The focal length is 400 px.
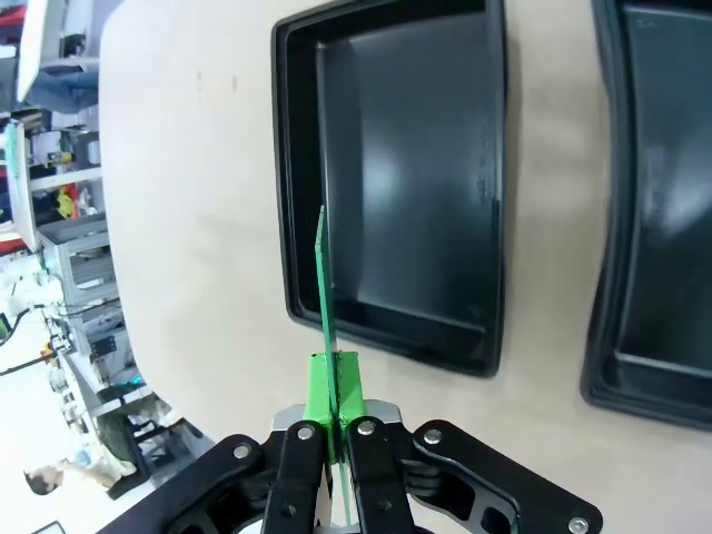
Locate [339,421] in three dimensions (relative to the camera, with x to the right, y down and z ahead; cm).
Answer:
(-0.5, 4.3, 11.3)

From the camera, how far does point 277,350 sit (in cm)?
32.6

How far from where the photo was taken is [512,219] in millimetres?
185

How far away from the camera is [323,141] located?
0.238 meters

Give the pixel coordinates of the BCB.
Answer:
(324,292)

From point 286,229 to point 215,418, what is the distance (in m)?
0.315

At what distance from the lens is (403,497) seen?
78mm

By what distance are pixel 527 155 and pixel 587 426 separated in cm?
14.4

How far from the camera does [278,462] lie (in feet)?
0.311

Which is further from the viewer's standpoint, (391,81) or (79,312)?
(79,312)

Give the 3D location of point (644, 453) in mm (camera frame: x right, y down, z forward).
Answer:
(153, 95, 161)

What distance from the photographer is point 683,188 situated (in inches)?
5.06

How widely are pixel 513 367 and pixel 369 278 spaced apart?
100 millimetres

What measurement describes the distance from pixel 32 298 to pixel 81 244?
456 mm

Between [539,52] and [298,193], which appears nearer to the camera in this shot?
[539,52]

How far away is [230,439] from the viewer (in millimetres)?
98

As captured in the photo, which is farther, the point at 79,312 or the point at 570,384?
the point at 79,312

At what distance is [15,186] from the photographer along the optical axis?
59.55 inches
